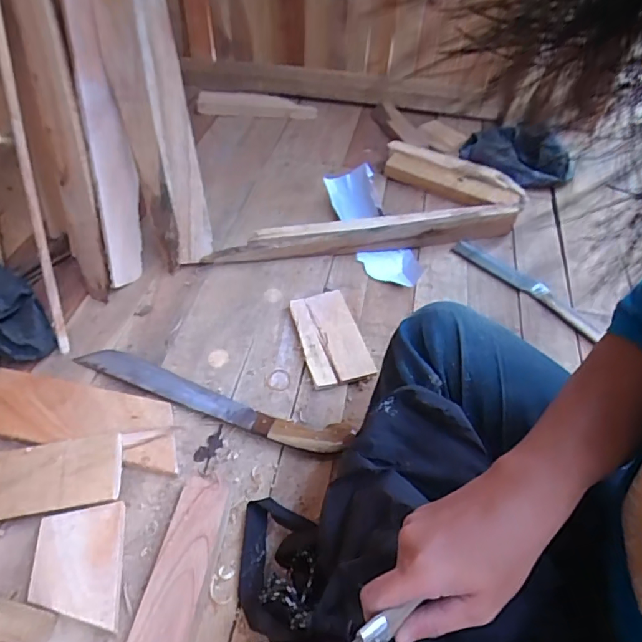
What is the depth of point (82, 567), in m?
0.55
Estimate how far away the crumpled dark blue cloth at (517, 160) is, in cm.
113.5
